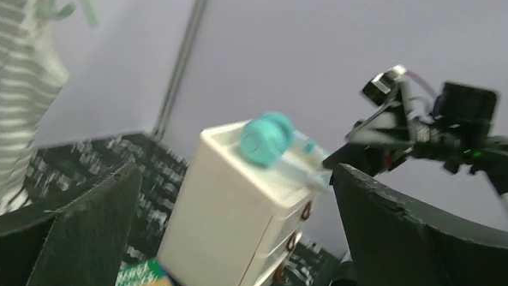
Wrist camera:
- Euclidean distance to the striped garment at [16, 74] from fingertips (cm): 40
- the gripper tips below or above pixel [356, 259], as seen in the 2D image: above
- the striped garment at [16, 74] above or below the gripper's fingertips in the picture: above
